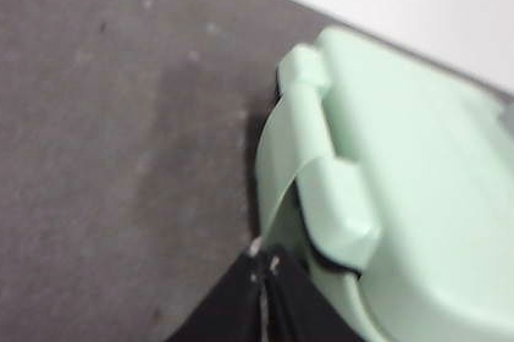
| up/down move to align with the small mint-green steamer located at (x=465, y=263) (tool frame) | 62 mm down |
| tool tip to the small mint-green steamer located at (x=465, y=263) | 138 mm |
